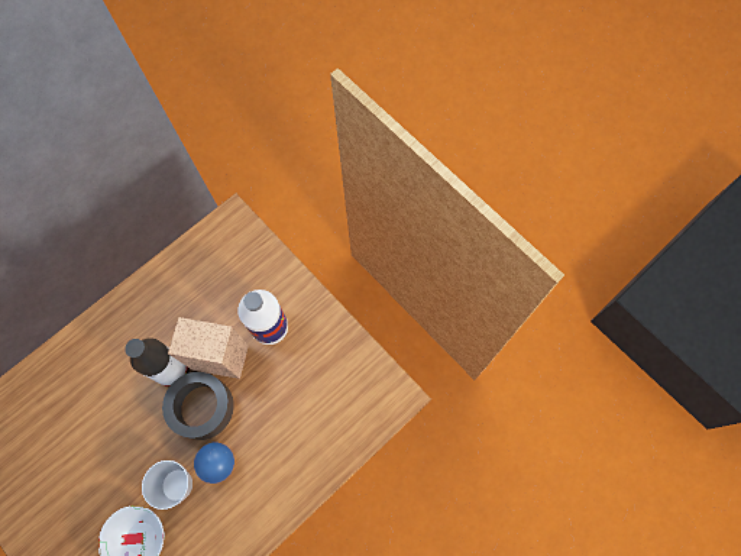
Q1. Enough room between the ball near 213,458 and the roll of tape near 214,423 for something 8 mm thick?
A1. Yes.

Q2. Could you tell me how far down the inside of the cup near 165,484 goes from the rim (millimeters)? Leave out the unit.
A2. 65

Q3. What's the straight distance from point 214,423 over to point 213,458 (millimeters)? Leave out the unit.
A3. 61

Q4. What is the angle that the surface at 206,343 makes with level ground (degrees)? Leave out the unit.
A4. 0

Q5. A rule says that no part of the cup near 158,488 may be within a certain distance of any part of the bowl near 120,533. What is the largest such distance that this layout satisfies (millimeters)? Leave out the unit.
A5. 12

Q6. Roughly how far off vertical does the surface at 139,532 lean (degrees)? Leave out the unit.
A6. 89

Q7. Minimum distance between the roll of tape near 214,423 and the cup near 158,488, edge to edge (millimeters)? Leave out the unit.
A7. 43

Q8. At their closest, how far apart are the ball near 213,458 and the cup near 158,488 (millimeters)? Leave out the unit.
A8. 11

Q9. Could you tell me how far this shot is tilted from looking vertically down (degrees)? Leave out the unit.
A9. 19

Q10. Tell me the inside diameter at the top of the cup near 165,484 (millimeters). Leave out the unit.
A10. 73

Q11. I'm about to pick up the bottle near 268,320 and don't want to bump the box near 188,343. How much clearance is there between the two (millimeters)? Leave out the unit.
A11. 18

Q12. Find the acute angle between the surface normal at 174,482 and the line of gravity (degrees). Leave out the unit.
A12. 1

